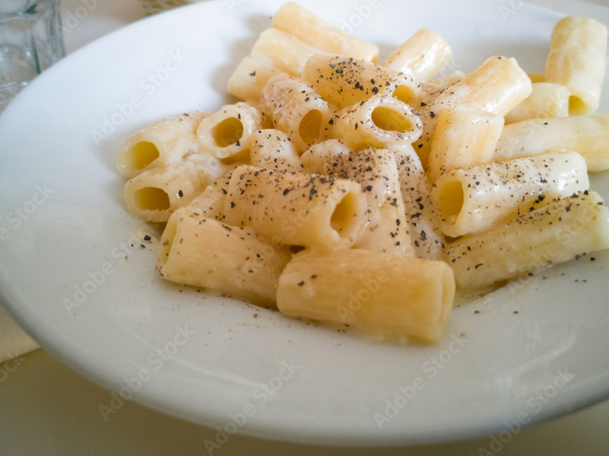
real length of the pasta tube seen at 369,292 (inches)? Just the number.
2.2
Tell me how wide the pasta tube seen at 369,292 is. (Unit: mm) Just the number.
25
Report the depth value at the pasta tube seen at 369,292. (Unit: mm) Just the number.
229
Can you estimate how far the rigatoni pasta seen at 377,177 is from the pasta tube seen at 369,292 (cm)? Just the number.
5.0
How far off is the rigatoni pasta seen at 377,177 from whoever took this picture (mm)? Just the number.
263
